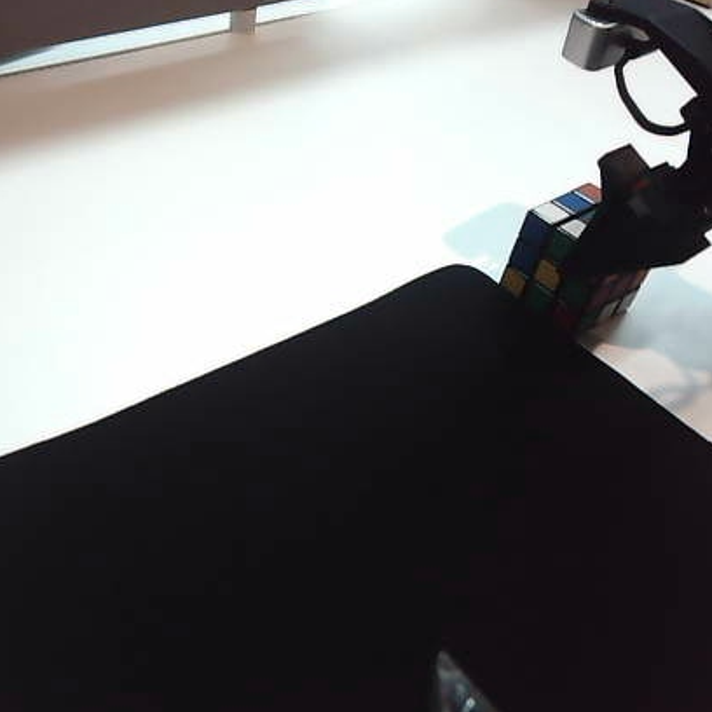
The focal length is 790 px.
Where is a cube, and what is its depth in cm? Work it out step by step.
Pixel: (578, 302)
Opposite edges: (534, 208), (599, 321)
Size in the image = sqrt((599 - 534)**2 + (321 - 208)**2) = 130 px
Physical size ~ 7.7 cm
Distance = focal length * physical size / size in the image = 790 * 7.7 / 130 = 46.8 cm
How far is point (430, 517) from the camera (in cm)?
36.2
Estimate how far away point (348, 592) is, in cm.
33.2
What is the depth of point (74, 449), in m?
0.370
